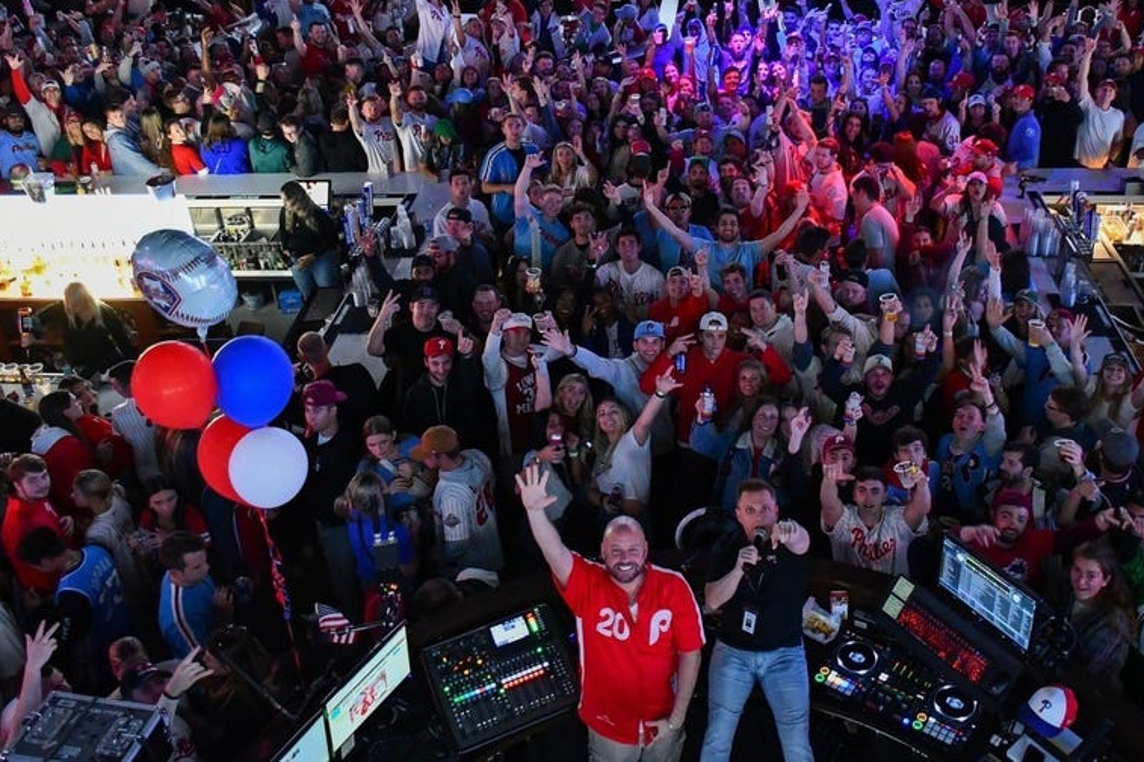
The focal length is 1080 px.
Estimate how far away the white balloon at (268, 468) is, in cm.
401.6
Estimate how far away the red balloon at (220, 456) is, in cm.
417.6
